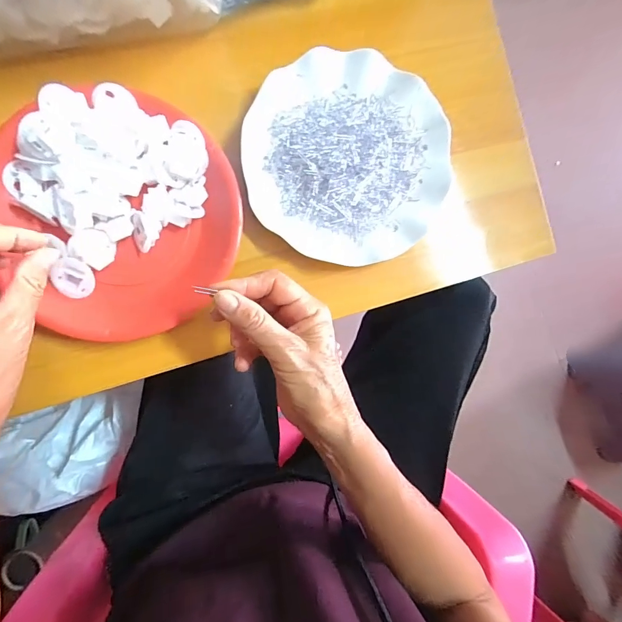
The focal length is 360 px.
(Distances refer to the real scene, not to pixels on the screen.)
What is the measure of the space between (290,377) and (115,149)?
224mm

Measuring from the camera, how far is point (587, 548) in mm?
963

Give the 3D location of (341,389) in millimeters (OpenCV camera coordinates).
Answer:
(22, 55, 257)

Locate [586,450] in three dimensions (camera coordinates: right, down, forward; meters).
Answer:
(0.709, 0.358, 0.936)

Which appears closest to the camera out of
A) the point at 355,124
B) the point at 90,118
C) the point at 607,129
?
the point at 90,118

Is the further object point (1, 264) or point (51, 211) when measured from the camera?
point (51, 211)

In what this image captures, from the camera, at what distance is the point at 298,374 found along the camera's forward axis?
0.242 metres

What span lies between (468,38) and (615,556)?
122.2 centimetres

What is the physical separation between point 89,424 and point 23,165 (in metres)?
0.373

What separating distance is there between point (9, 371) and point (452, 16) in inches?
18.79

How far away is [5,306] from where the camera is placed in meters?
0.218

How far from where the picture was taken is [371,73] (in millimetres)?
328

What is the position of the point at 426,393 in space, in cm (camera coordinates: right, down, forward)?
(15.2, 10.9, 47.9)

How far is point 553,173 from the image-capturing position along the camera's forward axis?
4.441ft

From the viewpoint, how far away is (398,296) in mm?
344

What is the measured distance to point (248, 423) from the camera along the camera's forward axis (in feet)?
1.432

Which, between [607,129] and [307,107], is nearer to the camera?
[307,107]

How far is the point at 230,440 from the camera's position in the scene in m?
0.415

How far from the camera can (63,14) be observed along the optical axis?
0.267 m

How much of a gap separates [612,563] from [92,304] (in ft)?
4.297

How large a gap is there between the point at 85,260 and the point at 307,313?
0.179 meters

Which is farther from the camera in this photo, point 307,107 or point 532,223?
point 532,223

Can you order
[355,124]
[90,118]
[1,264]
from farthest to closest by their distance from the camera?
1. [355,124]
2. [90,118]
3. [1,264]
